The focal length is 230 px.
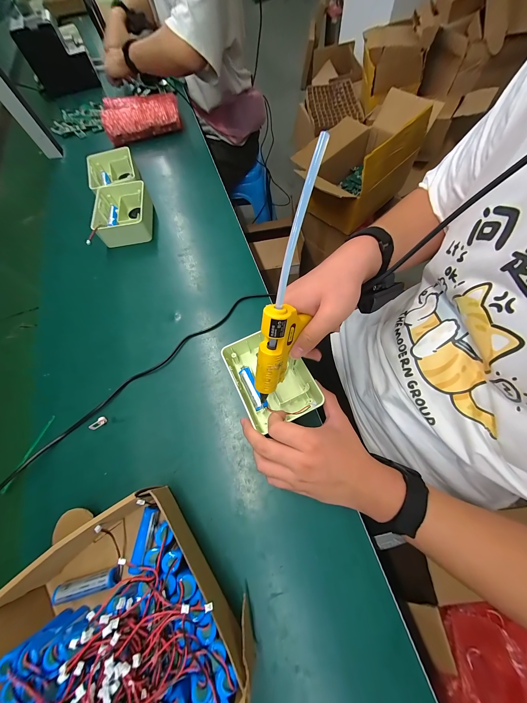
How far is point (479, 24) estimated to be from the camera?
1.005 metres

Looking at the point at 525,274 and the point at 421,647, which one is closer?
the point at 525,274

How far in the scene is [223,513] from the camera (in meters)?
0.311

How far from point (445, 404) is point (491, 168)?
251 millimetres

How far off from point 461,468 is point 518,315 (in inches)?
8.93

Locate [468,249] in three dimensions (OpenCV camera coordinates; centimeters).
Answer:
(22.1, -11.0, 25.0)

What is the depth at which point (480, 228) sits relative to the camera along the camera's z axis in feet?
0.768

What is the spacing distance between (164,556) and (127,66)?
1143 mm

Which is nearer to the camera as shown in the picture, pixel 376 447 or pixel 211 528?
pixel 211 528

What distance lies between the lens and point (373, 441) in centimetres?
39.0

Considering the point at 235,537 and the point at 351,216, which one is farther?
the point at 351,216

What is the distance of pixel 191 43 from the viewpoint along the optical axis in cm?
56.4

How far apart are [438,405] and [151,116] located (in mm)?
961

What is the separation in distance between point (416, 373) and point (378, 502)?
0.169 m

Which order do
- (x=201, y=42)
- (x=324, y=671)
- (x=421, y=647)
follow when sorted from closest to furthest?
(x=324, y=671) → (x=421, y=647) → (x=201, y=42)

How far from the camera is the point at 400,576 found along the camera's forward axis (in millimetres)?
578

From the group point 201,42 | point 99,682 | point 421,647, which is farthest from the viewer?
point 201,42

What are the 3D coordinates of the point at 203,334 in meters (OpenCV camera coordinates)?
(-0.109, -0.031, 0.418)

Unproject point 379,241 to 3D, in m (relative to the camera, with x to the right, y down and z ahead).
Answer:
(0.140, -0.133, 0.280)

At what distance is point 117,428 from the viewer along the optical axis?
0.357m

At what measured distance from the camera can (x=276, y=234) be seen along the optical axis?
1072 mm

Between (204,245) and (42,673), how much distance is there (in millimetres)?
604

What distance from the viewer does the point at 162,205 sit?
572mm
